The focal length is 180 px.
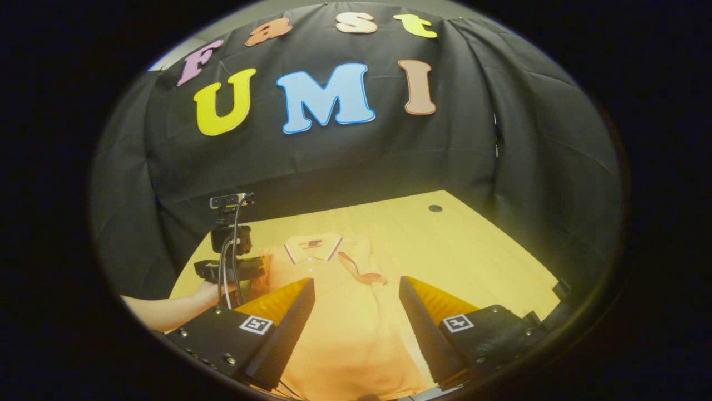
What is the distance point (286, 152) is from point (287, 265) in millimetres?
454

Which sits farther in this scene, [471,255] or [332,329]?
[471,255]

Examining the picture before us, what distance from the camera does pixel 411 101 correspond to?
554 millimetres

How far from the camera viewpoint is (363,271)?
0.379 meters

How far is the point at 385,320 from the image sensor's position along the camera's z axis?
280 mm

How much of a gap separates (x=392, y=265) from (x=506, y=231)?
0.623 metres

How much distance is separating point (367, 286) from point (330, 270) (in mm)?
109

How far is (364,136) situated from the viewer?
0.618 metres

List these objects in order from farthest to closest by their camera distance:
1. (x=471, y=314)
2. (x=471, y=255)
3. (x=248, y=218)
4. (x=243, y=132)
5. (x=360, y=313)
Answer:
(x=248, y=218)
(x=243, y=132)
(x=471, y=255)
(x=360, y=313)
(x=471, y=314)

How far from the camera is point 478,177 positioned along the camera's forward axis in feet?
2.265

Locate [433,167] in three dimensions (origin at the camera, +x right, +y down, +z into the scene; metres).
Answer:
(0.335, -0.188, 0.711)

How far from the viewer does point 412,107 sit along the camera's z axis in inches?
22.36

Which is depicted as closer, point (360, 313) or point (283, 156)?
point (360, 313)

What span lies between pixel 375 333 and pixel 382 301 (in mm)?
86

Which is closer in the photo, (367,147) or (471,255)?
(471,255)

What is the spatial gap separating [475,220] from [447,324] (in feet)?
1.954

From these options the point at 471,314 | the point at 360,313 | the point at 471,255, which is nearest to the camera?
the point at 471,314

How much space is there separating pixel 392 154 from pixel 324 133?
28.2cm

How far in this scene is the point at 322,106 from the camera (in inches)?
21.41

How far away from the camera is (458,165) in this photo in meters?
0.685

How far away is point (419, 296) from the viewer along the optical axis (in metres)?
0.105

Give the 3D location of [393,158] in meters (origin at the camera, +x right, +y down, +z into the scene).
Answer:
(0.147, -0.210, 0.673)

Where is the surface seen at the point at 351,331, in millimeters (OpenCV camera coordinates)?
(-9, 278, 261)
